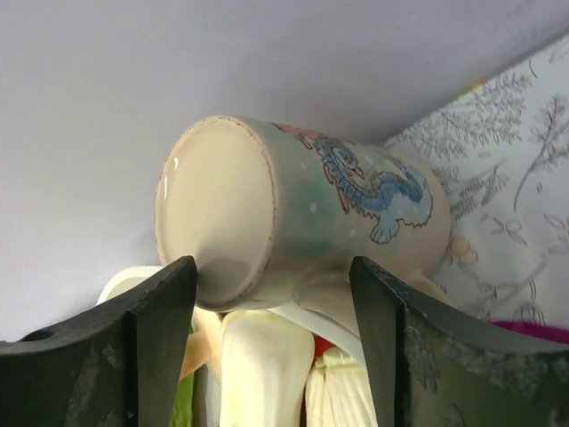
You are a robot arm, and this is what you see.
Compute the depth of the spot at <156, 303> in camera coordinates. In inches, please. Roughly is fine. Close to 4 in.
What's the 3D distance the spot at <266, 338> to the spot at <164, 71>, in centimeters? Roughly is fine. Roughly 14 cm.
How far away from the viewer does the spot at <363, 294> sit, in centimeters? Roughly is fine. Around 13 cm.
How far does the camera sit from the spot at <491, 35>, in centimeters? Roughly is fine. The camera is 20 cm from the spot at <491, 35>.
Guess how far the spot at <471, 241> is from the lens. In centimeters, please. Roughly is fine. About 22 cm.
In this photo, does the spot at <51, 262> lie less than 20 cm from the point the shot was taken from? No.
